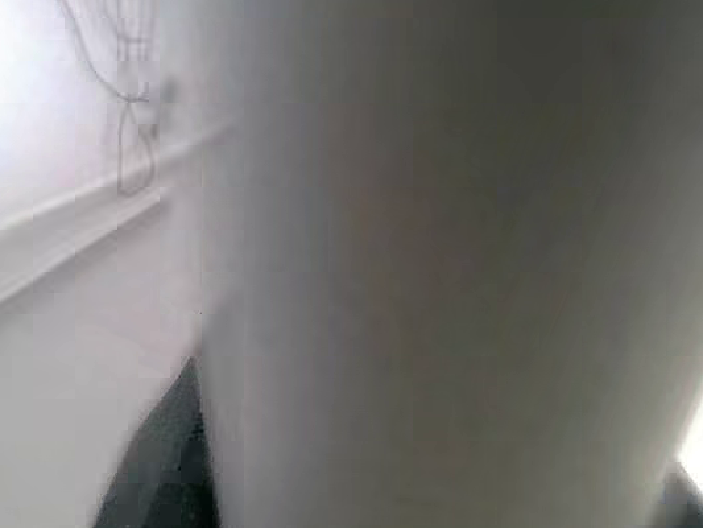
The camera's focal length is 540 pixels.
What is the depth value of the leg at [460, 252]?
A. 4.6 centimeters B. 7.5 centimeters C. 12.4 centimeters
A.
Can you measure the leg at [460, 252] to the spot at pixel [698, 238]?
2.2 centimeters
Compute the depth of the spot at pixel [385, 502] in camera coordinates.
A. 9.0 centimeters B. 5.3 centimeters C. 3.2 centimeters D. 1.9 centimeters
B.
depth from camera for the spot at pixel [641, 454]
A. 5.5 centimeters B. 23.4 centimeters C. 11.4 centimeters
A.
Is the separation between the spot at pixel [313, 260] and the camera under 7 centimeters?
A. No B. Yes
B.
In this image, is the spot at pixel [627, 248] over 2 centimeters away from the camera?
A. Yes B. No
A.
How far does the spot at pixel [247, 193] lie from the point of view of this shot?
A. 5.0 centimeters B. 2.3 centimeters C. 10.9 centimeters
A.
